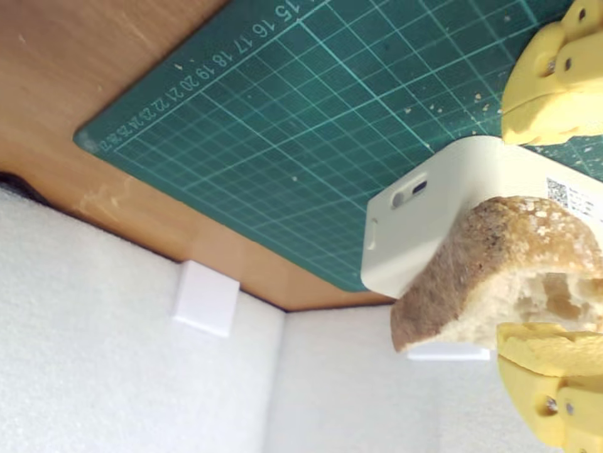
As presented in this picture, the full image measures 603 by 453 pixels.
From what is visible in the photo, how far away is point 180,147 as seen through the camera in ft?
0.998

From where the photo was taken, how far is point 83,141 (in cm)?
31.5

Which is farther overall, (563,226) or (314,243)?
(314,243)

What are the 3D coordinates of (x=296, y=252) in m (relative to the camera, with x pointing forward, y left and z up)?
(0.427, 0.004, -0.024)

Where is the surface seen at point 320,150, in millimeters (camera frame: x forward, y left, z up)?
(287, -11, 46)

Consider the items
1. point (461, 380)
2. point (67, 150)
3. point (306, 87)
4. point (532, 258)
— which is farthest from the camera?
point (461, 380)

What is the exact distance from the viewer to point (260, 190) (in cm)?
34.0

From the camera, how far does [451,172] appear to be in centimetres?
25.9

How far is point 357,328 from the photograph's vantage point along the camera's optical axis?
52.6 cm

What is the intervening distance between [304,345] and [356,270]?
16.3cm

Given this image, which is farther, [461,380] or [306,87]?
[461,380]

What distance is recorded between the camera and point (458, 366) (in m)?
0.441

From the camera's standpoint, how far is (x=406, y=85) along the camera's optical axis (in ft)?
0.765

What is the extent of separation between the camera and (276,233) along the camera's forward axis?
1.312 ft

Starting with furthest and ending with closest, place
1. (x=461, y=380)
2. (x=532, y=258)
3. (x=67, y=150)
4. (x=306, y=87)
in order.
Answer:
1. (x=461, y=380)
2. (x=67, y=150)
3. (x=306, y=87)
4. (x=532, y=258)

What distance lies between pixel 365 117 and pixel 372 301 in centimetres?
29.8

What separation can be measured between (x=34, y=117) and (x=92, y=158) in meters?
0.048

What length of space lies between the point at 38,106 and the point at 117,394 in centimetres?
27.1

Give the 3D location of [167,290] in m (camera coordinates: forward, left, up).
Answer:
(0.485, 0.141, -0.068)

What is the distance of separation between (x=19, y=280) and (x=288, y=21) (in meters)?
0.324

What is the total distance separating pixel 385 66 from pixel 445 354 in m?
0.308

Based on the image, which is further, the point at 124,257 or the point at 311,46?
the point at 124,257

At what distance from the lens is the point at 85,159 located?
34.3 cm
